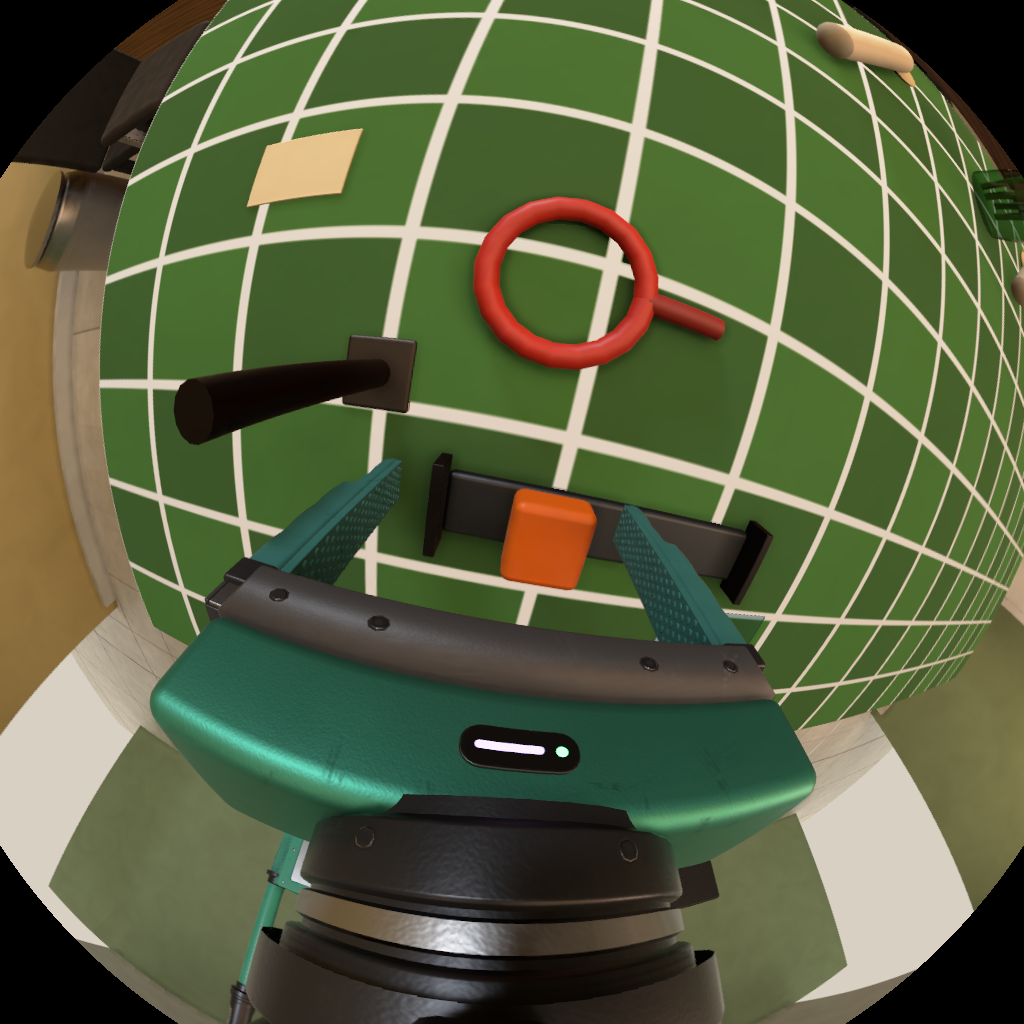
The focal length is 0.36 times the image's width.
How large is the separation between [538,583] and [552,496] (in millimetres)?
54

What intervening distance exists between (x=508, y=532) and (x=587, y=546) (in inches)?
1.88

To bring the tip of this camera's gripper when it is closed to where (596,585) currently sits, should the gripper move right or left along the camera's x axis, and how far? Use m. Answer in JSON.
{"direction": "right", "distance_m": 0.068}

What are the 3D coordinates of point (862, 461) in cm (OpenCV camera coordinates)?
(33.0, -4.8, 23.3)

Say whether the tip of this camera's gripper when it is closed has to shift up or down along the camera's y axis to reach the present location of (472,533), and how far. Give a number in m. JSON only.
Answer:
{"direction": "down", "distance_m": 0.021}

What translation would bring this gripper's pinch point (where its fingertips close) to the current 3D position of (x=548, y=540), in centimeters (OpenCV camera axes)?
(2.2, 2.3, 0.4)

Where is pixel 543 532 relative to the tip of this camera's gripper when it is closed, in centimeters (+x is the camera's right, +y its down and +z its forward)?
(1.9, 1.8, 0.2)

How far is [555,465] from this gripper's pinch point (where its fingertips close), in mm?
55

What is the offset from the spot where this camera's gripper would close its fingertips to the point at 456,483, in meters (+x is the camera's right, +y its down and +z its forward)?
(-0.037, -0.013, 0.036)

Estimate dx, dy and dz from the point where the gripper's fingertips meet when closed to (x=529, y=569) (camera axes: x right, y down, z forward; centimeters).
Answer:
(1.1, 4.1, 1.3)

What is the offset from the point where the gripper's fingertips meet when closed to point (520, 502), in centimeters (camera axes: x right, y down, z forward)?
(0.5, 0.1, 0.0)

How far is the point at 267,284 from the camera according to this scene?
192 mm

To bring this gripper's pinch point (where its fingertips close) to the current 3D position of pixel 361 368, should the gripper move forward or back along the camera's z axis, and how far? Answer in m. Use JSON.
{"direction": "back", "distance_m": 0.031}

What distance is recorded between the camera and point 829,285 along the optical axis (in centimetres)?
17.6

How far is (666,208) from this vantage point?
0.561ft

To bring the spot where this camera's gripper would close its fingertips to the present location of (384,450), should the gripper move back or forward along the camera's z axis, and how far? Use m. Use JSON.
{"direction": "forward", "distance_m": 0.036}

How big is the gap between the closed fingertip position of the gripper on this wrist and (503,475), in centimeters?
4.6

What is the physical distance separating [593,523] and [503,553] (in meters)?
0.059

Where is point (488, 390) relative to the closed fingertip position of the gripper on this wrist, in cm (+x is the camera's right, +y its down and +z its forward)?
(-1.5, -7.2, 1.9)

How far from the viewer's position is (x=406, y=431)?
238mm
